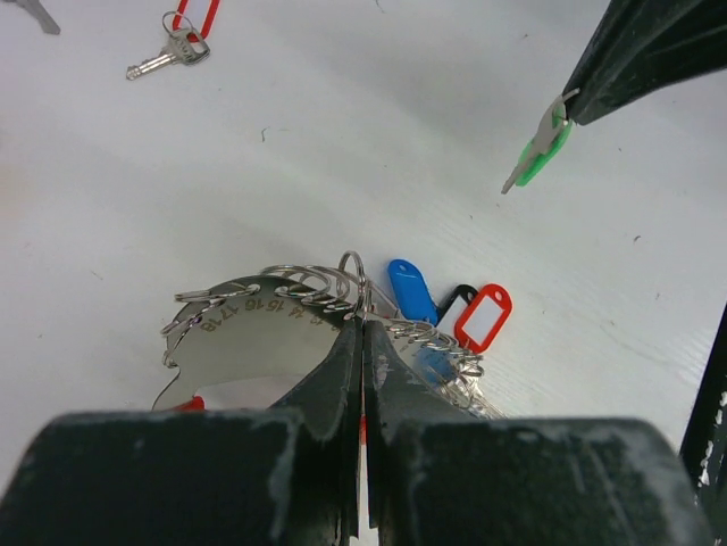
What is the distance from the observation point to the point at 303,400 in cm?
8.2

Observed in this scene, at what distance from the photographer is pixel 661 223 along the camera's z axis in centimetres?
29.5

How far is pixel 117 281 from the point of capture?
231 millimetres

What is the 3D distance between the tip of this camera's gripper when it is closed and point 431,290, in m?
0.114

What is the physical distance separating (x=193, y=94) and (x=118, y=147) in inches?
2.14

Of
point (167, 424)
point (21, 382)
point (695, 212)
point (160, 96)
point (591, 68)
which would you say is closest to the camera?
point (167, 424)

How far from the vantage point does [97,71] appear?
26.4 cm

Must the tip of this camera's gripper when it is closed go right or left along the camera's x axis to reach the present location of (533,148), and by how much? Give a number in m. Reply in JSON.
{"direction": "right", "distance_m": 0.071}

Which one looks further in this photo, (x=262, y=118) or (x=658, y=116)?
(x=658, y=116)

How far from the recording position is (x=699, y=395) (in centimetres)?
26.4

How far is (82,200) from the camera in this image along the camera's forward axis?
24.0cm

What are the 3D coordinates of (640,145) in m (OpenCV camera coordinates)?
(0.191, -0.090, 0.312)

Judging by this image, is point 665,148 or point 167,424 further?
point 665,148

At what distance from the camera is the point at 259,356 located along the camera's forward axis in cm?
14.5

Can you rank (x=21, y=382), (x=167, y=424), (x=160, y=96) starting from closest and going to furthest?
(x=167, y=424) < (x=21, y=382) < (x=160, y=96)

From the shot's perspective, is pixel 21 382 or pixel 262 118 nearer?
pixel 21 382

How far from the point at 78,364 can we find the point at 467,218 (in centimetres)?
22.5

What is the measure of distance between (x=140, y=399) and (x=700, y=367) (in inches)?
12.62

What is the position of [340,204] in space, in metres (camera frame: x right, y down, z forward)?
(-0.018, -0.040, 0.263)

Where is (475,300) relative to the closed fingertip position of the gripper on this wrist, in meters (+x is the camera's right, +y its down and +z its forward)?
(0.062, -0.003, 0.104)

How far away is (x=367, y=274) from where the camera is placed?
0.830 ft

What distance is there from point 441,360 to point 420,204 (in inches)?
4.65

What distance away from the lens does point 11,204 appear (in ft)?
0.768

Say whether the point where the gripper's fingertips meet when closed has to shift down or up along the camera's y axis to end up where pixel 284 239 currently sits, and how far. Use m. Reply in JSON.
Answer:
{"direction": "up", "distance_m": 0.038}

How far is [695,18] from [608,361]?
7.46 inches

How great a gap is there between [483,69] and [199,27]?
0.192 metres

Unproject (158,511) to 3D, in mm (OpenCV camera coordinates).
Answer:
(-14, 16, 29)
